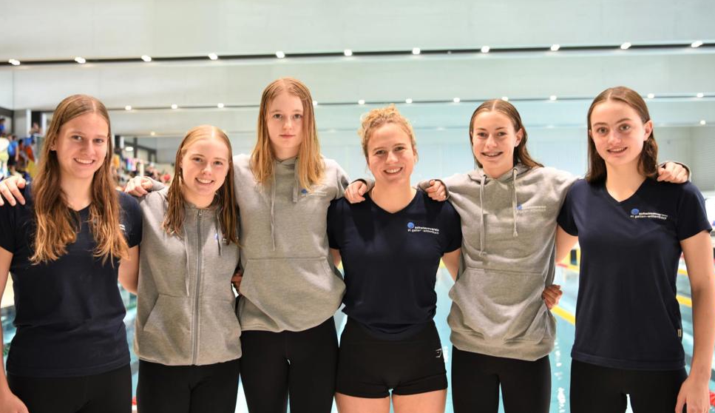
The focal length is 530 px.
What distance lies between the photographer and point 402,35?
8578 millimetres

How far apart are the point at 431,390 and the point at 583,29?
25.9 feet

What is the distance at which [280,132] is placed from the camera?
7.88 ft

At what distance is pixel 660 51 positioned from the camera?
9.22 meters

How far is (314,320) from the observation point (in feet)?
7.56

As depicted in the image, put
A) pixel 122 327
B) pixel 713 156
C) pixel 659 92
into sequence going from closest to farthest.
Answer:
pixel 122 327 → pixel 659 92 → pixel 713 156

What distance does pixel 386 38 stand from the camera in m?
8.58

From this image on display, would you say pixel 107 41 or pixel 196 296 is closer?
pixel 196 296

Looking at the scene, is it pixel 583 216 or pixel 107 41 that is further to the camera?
pixel 107 41

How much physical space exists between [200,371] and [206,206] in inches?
27.6

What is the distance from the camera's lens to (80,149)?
1.98 metres

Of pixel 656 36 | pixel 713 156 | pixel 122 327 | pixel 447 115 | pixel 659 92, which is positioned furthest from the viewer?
pixel 713 156

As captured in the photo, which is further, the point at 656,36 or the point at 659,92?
the point at 659,92

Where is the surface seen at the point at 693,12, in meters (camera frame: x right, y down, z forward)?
(5.26, -3.03, 8.43)

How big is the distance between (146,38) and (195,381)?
7.90m

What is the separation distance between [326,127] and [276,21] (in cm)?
856

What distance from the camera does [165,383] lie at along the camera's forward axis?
2148 millimetres

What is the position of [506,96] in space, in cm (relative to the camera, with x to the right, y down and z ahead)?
(366, -270, 1310)

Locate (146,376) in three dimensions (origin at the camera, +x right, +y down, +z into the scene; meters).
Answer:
(-0.87, 0.70, 2.18)

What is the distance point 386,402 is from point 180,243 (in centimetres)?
113

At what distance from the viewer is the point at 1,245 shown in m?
1.82

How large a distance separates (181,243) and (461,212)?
127cm

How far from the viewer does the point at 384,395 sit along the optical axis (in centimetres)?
231
